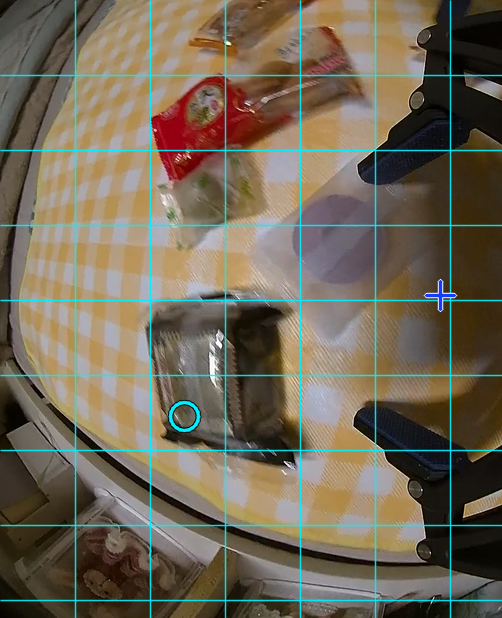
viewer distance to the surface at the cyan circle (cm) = 12.2
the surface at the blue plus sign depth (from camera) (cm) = 9.5
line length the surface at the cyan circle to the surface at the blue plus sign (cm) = 12.6
